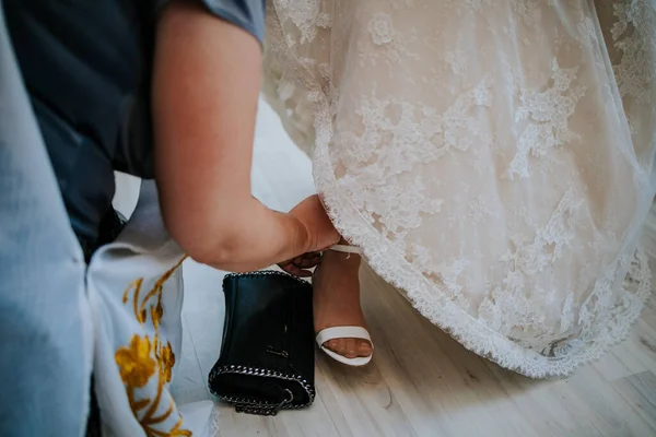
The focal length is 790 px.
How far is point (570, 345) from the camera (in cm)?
127.3
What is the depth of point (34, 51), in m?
0.764
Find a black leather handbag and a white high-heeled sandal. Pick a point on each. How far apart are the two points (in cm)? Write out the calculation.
Black leather handbag: at (266, 344), depth: about 117.6 cm
White high-heeled sandal: at (344, 330), depth: about 123.8 cm
Difference across the image: about 11.9 cm
Depth difference = 123.8 - 117.6 = 6.2 cm
Distance = sqrt(difference across the image^2 + depth difference^2) = sqrt(11.9^2 + 6.2^2) = 13.4 cm
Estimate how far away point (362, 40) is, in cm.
104.3
